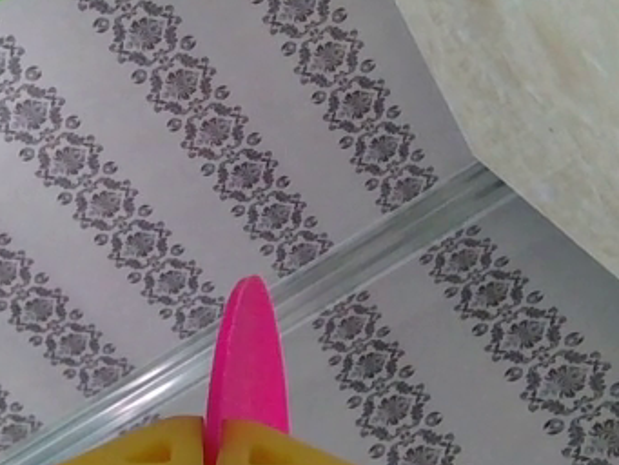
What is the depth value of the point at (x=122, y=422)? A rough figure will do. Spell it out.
eighty-one centimetres
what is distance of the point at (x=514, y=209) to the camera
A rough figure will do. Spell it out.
seventy-seven centimetres
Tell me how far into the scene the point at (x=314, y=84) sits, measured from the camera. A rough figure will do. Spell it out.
seventy-one centimetres
